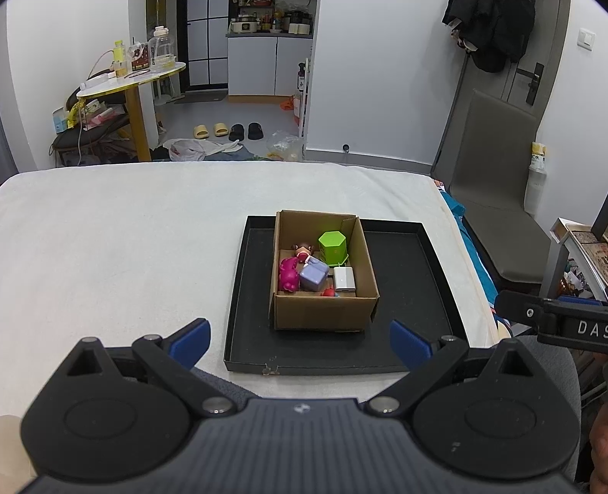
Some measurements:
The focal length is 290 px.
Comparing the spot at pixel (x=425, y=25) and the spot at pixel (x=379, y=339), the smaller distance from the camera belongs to the spot at pixel (x=379, y=339).
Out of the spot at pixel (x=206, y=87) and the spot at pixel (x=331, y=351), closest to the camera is the spot at pixel (x=331, y=351).
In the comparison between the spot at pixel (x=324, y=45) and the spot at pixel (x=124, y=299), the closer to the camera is the spot at pixel (x=124, y=299).
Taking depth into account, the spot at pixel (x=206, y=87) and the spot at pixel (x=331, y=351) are 342.0 centimetres apart.
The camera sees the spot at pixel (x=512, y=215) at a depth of 86.0 centimetres.
